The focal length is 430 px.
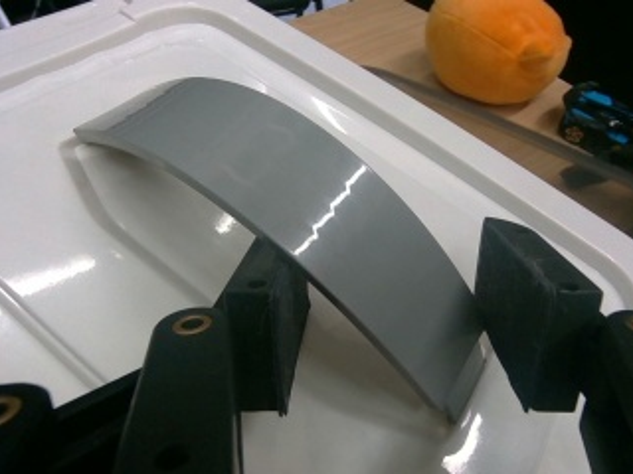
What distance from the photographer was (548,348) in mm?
75

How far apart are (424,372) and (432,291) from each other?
0.060 ft

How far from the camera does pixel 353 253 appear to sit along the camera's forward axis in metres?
0.090

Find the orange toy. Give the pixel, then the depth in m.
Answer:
(497, 48), 0.386 m

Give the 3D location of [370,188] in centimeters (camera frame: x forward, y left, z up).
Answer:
(9.6, -1.2, 1.1)

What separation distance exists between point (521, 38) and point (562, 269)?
0.381m

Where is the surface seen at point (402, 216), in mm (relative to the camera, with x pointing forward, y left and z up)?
(97, -20, 5)

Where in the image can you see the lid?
(54, 228)

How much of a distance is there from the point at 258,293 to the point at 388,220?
0.036 m

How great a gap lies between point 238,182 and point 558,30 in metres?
0.429

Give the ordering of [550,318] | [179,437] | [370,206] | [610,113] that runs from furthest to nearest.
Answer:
[610,113], [370,206], [550,318], [179,437]

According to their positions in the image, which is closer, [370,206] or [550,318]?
[550,318]

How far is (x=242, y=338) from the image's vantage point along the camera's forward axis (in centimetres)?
7.6

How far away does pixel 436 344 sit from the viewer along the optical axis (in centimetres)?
9.6

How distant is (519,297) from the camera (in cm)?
8.4

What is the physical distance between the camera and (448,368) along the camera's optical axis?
3.90 inches

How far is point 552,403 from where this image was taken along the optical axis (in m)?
0.079

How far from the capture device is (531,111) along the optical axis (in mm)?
444

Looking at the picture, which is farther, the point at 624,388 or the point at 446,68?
the point at 446,68
